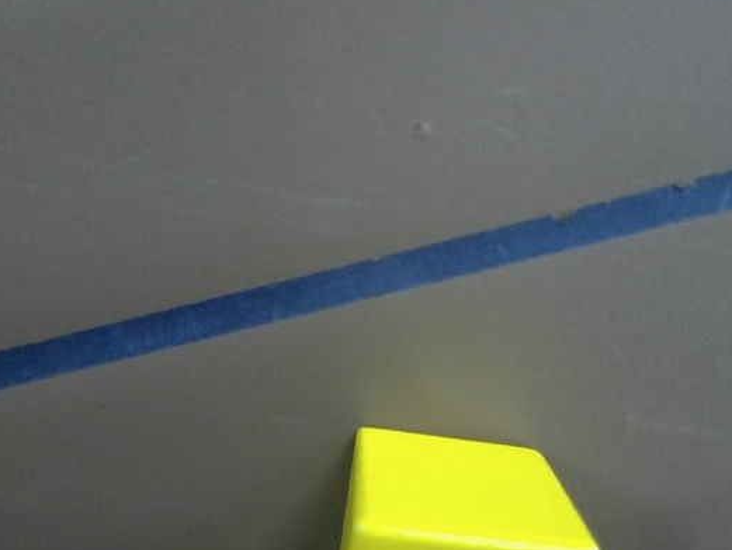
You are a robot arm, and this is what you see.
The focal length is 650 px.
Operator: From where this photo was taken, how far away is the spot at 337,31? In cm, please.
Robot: 15.6
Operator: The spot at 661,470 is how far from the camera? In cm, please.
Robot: 17.7
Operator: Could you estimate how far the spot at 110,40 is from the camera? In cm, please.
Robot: 15.6
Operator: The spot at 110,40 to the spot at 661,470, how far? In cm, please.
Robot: 18.0
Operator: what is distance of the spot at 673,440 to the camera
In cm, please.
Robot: 17.5
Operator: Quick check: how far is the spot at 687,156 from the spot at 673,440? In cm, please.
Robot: 7.5
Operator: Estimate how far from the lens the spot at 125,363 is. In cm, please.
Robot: 17.1
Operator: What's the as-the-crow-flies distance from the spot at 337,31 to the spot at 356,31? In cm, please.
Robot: 0.4
